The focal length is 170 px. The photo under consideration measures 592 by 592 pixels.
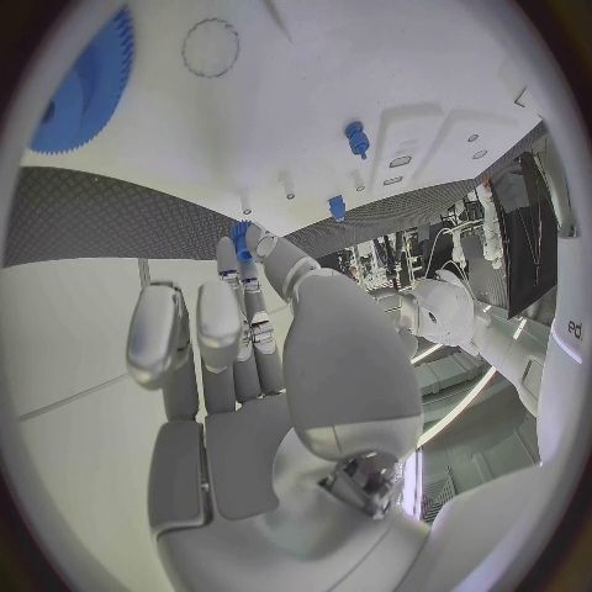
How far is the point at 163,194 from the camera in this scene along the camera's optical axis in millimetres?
116

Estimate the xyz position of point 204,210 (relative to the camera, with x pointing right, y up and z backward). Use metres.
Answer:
(-0.096, 0.076, -0.163)

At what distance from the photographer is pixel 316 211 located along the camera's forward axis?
235 millimetres

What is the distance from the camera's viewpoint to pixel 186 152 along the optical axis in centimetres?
8.0

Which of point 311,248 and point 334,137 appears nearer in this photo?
point 334,137

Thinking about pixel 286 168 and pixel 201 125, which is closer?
pixel 201 125

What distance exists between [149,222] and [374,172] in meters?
0.249

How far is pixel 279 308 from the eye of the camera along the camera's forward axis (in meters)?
1.312

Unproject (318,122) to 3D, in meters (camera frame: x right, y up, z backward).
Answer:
(0.019, 0.091, -0.086)

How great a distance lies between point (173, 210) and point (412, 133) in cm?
23.3

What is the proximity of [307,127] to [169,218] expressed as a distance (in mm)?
161

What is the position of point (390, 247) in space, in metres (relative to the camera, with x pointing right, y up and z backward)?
(0.480, 0.185, -0.705)

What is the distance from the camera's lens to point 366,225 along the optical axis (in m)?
0.377

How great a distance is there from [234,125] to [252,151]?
0.025 m

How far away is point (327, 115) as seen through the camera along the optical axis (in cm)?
8.1

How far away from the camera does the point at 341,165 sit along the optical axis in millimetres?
138

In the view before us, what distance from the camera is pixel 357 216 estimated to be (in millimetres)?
302

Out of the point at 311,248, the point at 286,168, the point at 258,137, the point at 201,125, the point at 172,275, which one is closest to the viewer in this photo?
the point at 201,125

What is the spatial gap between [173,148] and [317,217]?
0.728 feet

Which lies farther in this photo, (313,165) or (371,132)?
(313,165)

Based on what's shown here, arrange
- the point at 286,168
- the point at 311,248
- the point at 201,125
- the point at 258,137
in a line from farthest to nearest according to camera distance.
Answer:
the point at 311,248, the point at 286,168, the point at 258,137, the point at 201,125

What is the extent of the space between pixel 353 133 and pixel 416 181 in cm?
15.9

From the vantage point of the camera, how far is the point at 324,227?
1.063 feet
